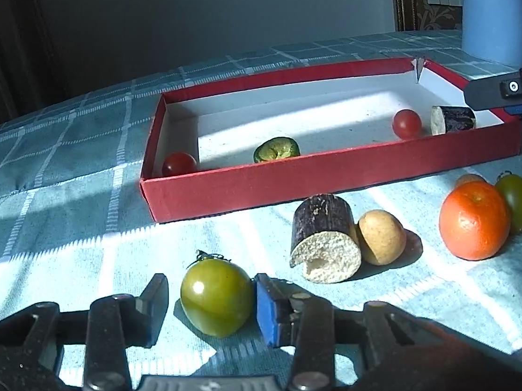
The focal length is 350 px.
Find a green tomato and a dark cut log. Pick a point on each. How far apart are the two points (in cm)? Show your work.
Green tomato: pixel (216, 297), depth ≈ 13.4 cm
Dark cut log: pixel (324, 237), depth ≈ 15.4 cm
Gap in the image plane ≈ 5.4 cm
Depth gap = 15.4 - 13.4 = 2.0 cm
Distance = √(gap in the image plane² + depth gap²) = √(5.4² + 2.0²) = 5.8 cm
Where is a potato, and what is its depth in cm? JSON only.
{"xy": [381, 237], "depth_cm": 15.7}
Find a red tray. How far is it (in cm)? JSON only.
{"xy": [331, 174], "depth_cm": 21.3}
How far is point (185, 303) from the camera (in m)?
0.141
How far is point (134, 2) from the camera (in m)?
1.051
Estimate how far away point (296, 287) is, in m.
0.167
